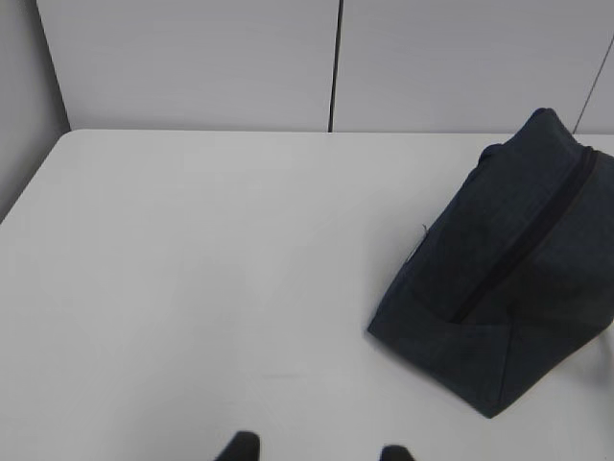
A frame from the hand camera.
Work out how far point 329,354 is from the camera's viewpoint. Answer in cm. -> It's roughly 44.2 centimetres from the lens.
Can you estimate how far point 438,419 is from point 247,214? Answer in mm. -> Roughly 325 millimetres in a straight line.
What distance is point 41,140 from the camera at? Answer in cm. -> 72.7 centimetres.
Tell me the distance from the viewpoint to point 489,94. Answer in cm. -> Depth: 76.6 centimetres.
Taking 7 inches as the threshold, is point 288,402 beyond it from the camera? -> Yes.
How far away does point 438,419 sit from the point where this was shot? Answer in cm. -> Close to 39.6 centimetres.
